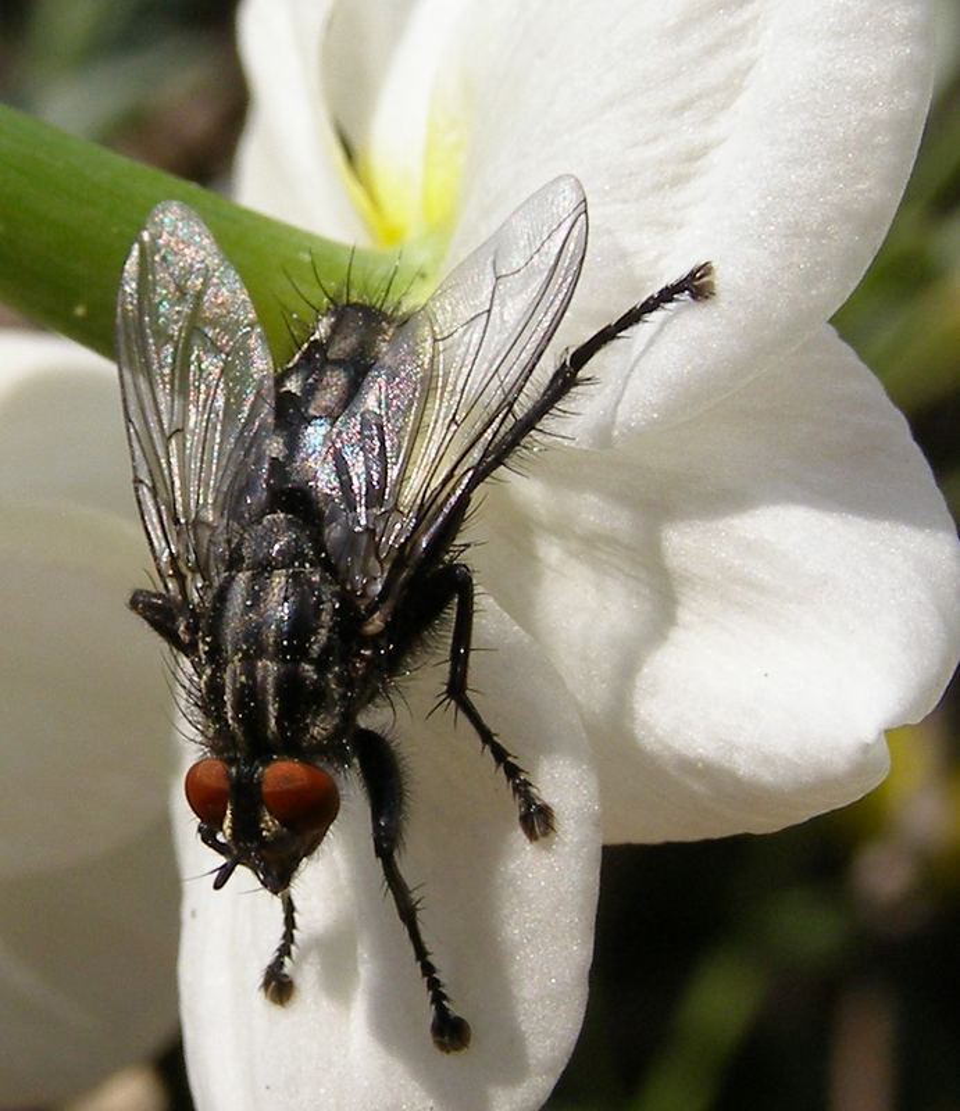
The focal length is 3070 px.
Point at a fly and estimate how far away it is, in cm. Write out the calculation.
Pixel: (332, 524)
Opposite edges: (263, 989), (541, 190)
Span in pixels = √((541 − 263)² + (989 − 190)²) = 846 px
Physical span ≈ 1.7 cm
Depth = focal length × physical span / span in pixels = 3070 × 1.7 / 846 = 6.2 cm
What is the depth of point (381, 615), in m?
0.060
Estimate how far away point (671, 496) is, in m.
0.060
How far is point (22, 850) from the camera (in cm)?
6.7
